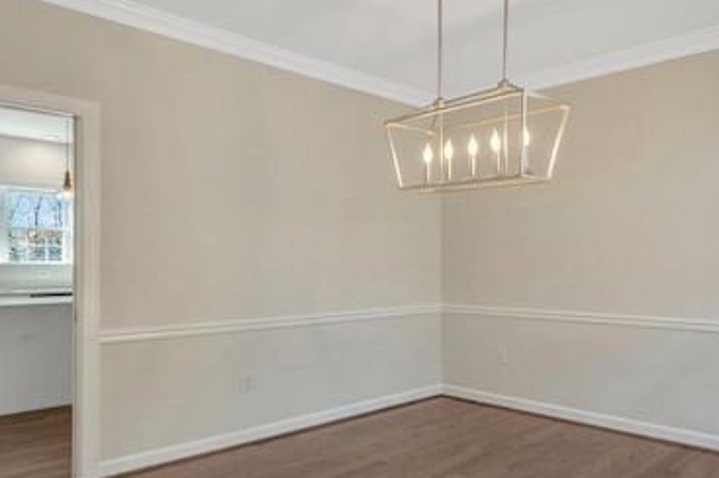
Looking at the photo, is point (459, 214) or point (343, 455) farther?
point (459, 214)

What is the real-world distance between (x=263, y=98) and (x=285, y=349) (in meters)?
1.83

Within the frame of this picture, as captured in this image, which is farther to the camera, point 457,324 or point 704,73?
point 457,324

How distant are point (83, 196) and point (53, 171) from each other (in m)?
3.99

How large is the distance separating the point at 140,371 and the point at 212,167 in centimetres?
139

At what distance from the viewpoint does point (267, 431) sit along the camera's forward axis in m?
4.29

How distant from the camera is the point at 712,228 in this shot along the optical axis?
11.4 feet

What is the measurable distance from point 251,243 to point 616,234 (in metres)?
2.68

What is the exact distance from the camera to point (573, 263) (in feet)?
14.2

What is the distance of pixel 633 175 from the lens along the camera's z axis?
13.0 feet

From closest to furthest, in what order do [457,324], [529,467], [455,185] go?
[455,185]
[529,467]
[457,324]

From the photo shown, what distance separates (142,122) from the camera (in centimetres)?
387

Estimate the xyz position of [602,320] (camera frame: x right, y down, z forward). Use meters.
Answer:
(1.87, 0.62, 4.08)

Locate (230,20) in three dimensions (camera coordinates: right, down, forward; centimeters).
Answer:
(-77, -137, 394)

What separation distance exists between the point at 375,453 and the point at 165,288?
173 centimetres

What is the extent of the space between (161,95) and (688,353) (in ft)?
12.7

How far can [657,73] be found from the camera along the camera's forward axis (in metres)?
3.84

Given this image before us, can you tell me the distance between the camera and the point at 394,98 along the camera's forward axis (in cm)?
514

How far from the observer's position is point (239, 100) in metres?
4.25

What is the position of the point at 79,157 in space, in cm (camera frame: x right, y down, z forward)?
(-155, -45, 368)

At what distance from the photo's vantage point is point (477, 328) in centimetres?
510

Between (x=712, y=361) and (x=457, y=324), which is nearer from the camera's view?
(x=712, y=361)

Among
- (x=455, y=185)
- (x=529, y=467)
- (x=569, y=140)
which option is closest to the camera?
(x=455, y=185)
